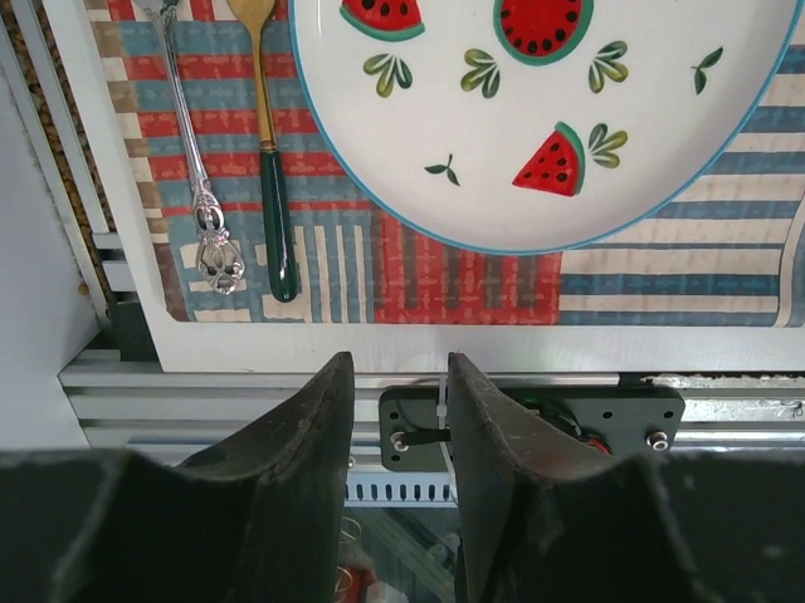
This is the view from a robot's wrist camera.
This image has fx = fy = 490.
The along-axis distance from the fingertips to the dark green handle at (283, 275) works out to 0.103 m.
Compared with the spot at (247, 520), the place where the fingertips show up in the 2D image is higher.
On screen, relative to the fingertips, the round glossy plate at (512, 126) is higher.
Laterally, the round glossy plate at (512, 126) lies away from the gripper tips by 0.053 m right.
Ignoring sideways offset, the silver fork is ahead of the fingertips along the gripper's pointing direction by 0.111 m.
